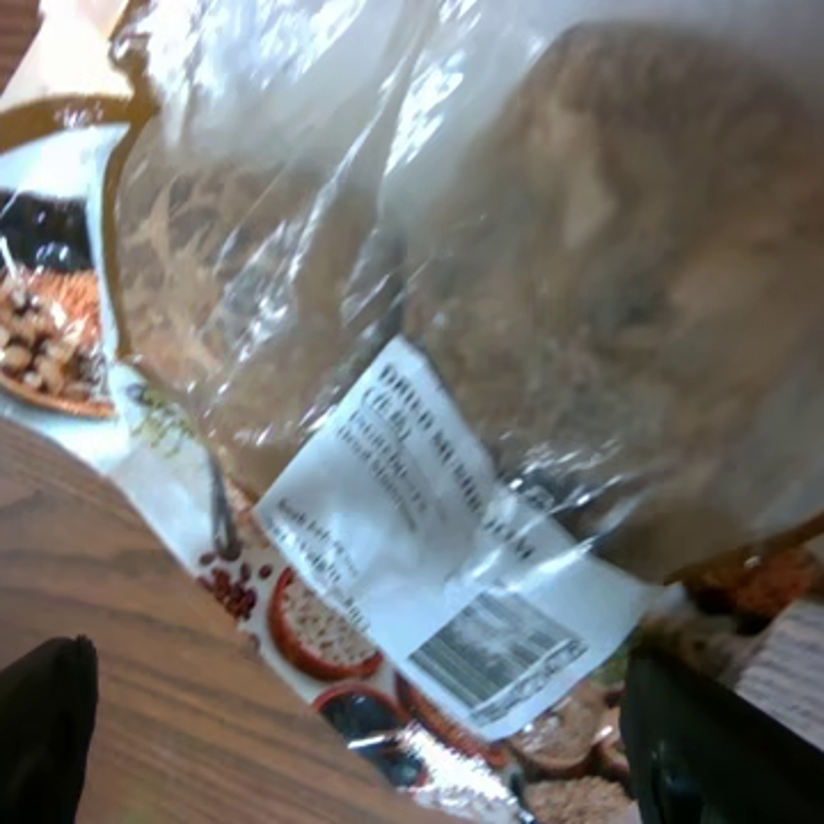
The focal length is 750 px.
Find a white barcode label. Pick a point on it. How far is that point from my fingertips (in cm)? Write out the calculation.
Where the fingertips would meet: at (362, 680), depth: about 9.5 cm
White barcode label: at (399, 525), depth: about 9.9 cm
Ahead = object depth - fingertip depth = 9.9 - 9.5 = 0.4 cm
Right of the fingertips: about 0.5 cm
Down from the fingertips: about -1.9 cm
Total distance = sqrt(ahead^2 + right^2 + down^2) = sqrt(0.4^2 + 0.5^2 + (-1.9)^2) = 2.0 cm
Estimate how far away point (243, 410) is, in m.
0.110
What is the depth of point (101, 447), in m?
0.129
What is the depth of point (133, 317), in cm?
11.2
